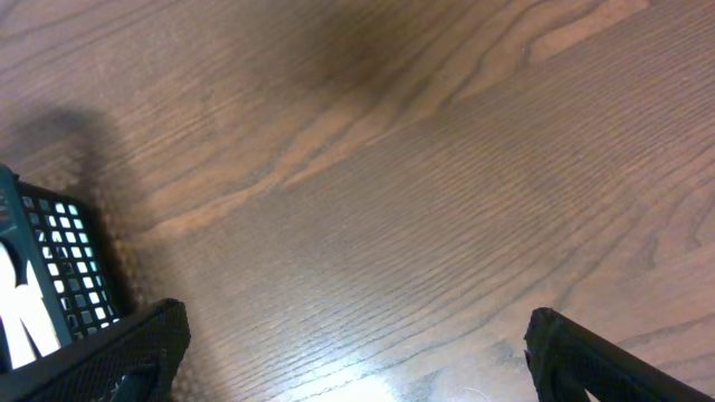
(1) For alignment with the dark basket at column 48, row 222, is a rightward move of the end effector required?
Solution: No
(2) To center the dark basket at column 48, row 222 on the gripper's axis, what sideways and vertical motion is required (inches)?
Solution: 8.5 in left / 1.9 in down
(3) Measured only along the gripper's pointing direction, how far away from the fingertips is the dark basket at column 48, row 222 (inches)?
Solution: 5.8 in
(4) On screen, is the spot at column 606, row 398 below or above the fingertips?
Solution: Below
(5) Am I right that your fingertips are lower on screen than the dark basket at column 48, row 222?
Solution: Yes
